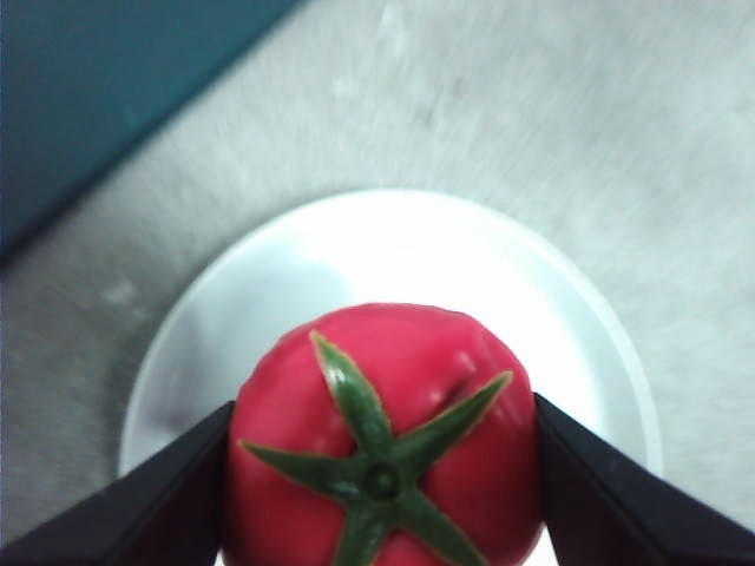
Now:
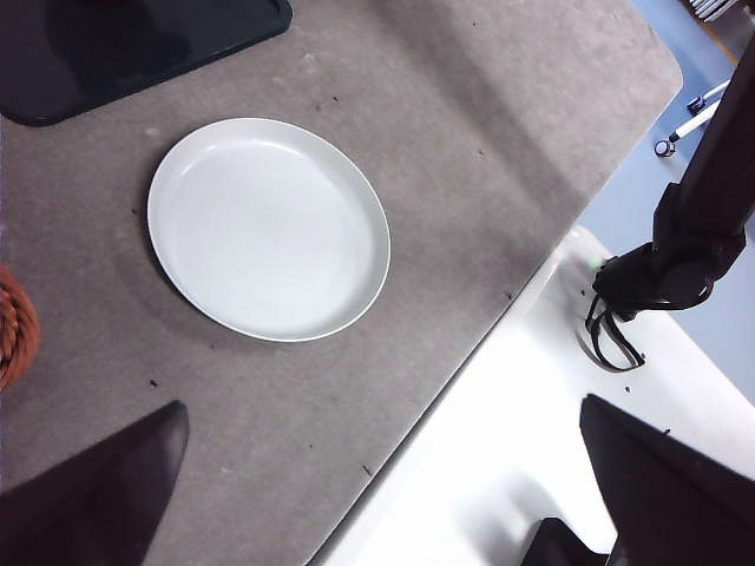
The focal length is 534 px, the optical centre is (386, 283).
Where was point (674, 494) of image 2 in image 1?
on the gripper
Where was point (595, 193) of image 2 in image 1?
out of view
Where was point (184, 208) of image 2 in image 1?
hidden
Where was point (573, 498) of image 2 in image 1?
out of view
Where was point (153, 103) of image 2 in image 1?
[112, 225]
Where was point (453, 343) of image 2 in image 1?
out of view
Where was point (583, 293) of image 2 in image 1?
out of view
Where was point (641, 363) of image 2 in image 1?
out of view
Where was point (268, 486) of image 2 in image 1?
out of view
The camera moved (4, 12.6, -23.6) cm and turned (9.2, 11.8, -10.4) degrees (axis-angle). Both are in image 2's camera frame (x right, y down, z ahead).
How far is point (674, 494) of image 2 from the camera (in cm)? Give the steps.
Match in image 1: it moves with the camera, so can't triangulate
Depth by eye ≈ 8.7 cm
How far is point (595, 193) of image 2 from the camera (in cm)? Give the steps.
Match in image 1: out of view, so can't triangulate
Depth by eye ≈ 64.3 cm
